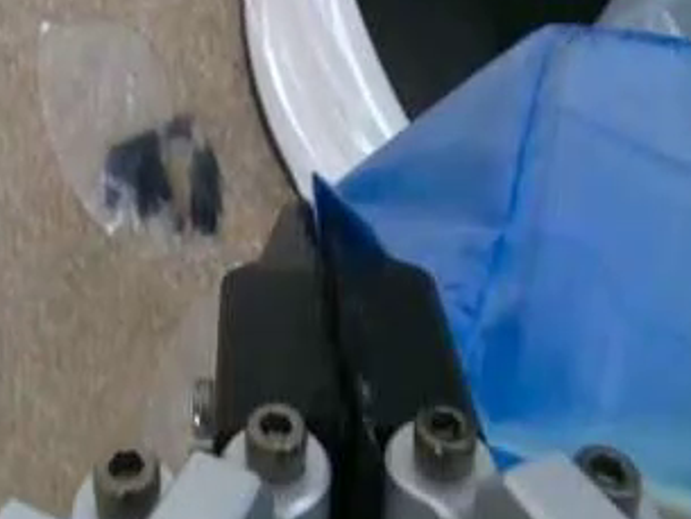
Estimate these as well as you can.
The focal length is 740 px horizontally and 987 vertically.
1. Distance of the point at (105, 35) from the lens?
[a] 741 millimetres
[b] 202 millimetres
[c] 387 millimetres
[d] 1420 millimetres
c
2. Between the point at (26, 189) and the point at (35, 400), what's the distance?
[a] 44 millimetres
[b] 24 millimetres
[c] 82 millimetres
c
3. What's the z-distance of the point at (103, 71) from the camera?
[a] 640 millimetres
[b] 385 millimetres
b
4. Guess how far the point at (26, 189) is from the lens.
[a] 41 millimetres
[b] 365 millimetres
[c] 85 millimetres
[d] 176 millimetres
b
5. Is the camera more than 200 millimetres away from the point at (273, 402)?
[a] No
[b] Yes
a
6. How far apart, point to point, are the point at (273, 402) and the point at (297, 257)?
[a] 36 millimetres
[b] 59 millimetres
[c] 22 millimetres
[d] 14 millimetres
a
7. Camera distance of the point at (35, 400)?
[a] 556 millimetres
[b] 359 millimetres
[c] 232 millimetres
b
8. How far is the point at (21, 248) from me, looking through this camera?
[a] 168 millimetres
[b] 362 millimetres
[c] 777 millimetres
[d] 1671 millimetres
b
